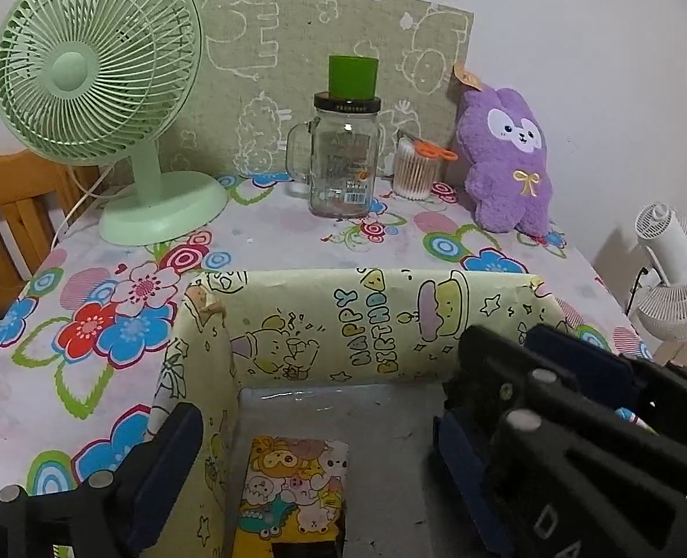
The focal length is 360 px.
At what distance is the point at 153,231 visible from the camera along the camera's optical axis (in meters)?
0.353

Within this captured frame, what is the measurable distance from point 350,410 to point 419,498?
2.77 inches

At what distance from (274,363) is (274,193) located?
0.316 metres

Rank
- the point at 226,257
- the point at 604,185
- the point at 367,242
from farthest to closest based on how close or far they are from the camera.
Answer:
1. the point at 604,185
2. the point at 367,242
3. the point at 226,257

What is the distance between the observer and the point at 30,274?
20.80 inches

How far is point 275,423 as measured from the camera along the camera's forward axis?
0.198 m

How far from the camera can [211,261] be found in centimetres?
33.5

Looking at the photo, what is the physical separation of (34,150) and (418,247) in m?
0.422

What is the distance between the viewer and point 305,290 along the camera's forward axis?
17.0cm

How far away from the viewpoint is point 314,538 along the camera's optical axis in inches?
5.07

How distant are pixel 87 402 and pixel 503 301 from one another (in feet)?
0.953

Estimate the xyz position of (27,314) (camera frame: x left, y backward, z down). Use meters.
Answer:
(0.321, -0.253, 0.026)

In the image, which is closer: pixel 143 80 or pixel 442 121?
pixel 143 80

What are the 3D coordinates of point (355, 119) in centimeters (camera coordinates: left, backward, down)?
(-1.5, -34.8, -16.9)

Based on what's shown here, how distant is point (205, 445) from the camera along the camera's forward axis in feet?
0.436

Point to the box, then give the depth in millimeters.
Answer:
(199, 372), 145 millimeters

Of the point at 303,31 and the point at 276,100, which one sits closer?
the point at 303,31

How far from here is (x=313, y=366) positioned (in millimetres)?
201
